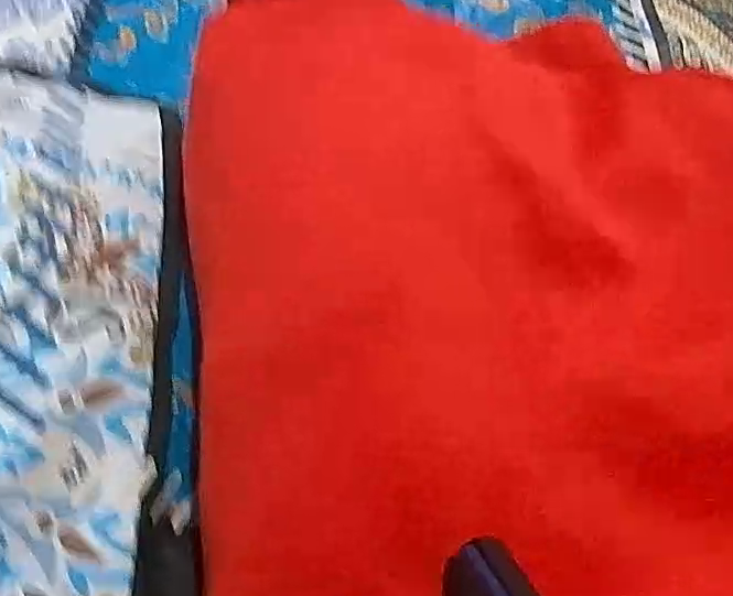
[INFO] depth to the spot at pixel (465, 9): 0.297 m
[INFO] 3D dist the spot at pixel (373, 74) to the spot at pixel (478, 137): 0.030 m
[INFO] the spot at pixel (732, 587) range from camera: 0.129 m
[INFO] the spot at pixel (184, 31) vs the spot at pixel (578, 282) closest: the spot at pixel (578, 282)
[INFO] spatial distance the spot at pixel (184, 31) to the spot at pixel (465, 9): 0.130 m
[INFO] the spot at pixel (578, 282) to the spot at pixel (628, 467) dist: 0.044 m
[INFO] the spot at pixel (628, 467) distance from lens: 0.138 m
